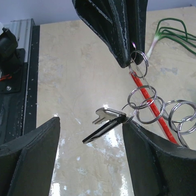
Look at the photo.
### The point at [181, 87] — depth? Report lengths in metres.
0.507

### I'd like the distance from the camera to the point at [43, 61]. Report lengths in metres.
0.572

### How far into the scene is the red curved tag @ [154, 111], counting from the camera? Report lengths in metres.
0.174

### Compute the depth of the point at [45, 99] in camera coordinates. Report lengths in metres.
0.488

### Identify the one closer to the camera: the point at [162, 178] or the point at [36, 67].
point at [162, 178]

### How much distance lies between the red curved tag @ [154, 111] and the point at [43, 61], point to point? Report lengths in metres.
0.495

